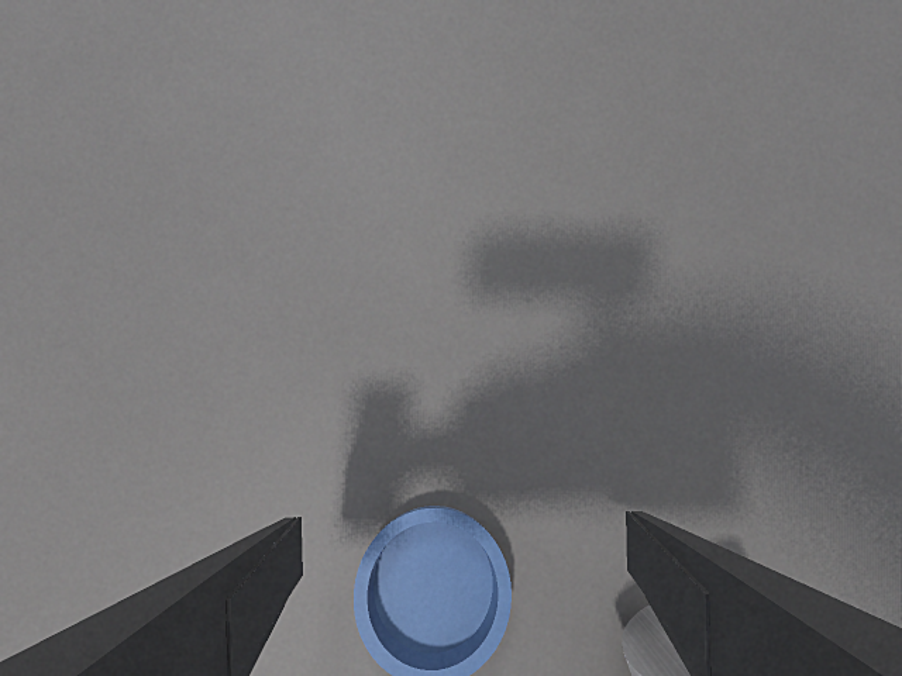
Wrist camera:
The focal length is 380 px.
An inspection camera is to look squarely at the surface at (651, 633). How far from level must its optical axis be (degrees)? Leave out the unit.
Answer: 0
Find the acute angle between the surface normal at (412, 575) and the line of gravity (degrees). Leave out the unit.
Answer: 0
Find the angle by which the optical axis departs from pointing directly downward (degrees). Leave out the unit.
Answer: 14
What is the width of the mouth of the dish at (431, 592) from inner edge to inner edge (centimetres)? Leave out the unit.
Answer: 4.3
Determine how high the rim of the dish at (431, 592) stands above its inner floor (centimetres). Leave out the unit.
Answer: 0.8
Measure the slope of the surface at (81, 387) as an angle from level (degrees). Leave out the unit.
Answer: 0
